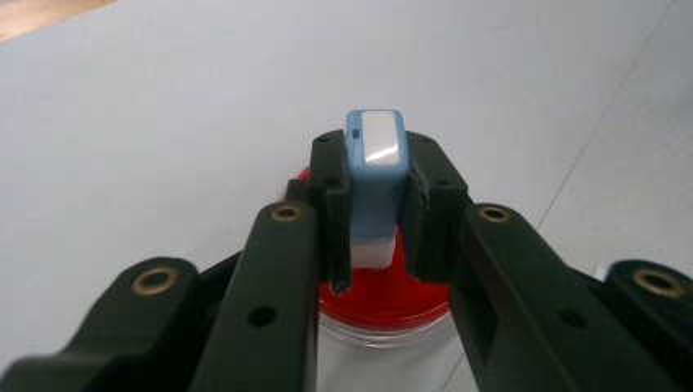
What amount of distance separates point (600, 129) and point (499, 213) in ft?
0.523

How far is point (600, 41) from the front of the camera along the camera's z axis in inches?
9.55

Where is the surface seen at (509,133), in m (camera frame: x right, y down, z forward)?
(0.084, -0.033, 0.183)

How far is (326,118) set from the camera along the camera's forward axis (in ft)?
0.600

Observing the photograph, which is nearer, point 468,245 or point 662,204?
point 468,245

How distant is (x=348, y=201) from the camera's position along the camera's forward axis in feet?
0.254

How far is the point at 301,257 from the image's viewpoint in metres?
0.061

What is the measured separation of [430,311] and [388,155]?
0.054 m

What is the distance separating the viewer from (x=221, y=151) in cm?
16.6

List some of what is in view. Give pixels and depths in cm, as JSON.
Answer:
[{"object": "blue stamp", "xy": [375, 175], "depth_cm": 9.0}]

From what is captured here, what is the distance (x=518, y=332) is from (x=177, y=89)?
197 mm

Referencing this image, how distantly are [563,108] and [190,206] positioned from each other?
0.658ft

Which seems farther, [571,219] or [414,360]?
[571,219]

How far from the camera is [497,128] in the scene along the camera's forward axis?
7.27 inches

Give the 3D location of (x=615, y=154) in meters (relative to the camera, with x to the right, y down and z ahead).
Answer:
(0.136, -0.021, 0.178)

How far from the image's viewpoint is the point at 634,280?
58mm

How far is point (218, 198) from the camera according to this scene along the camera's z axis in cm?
15.0

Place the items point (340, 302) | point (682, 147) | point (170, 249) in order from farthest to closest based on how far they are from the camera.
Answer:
point (682, 147) → point (170, 249) → point (340, 302)
